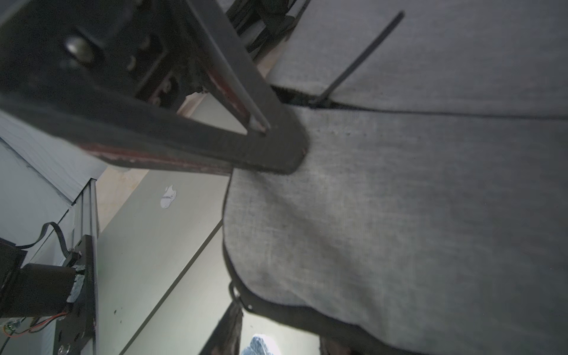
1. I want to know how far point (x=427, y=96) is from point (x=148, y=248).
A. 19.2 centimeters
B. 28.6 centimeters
B
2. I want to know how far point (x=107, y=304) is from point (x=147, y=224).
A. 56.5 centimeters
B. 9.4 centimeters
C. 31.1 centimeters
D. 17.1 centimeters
B
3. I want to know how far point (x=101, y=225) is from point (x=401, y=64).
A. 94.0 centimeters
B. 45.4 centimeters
B
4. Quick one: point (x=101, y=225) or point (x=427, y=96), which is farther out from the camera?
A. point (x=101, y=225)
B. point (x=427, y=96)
A
